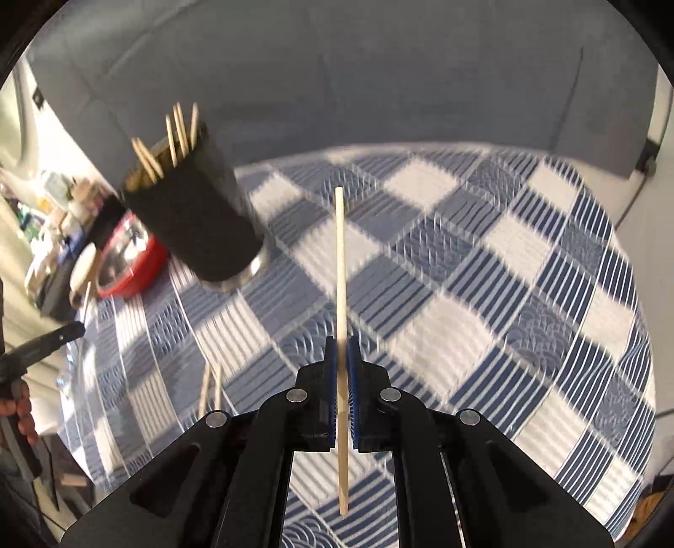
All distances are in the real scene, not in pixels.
* **line length point (351, 161) to point (160, 283):** 33.8 cm
* **line length point (325, 92) to point (262, 248):** 22.8 cm
* **point (172, 259)–point (456, 360) distance:** 39.5 cm
* **nearer item, point (172, 259) vs point (262, 248):** point (262, 248)
